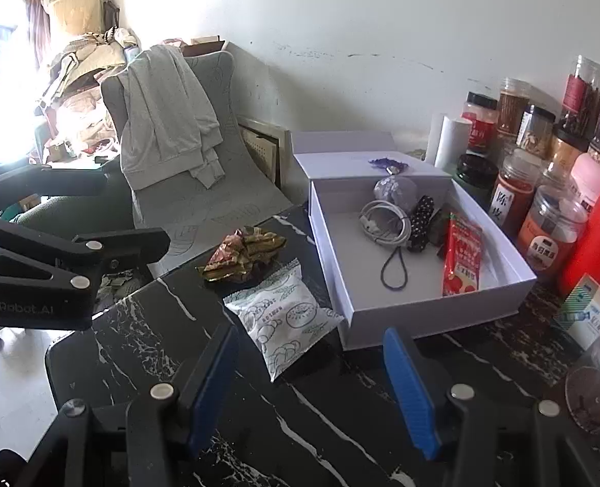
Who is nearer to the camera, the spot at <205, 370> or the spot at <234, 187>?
Of the spot at <205, 370> and the spot at <234, 187>, the lower depth value goes to the spot at <205, 370>.
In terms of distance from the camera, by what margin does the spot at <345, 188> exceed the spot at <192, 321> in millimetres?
How much farther the spot at <345, 188> is than the spot at <192, 321> from the camera: 117 mm.
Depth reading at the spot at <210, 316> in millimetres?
From the lens, the spot at <210, 316> is about 322 mm away.
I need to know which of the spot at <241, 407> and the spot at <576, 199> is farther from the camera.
Of the spot at <241, 407> and the spot at <576, 199>, the more distant from the viewpoint is the spot at <576, 199>.
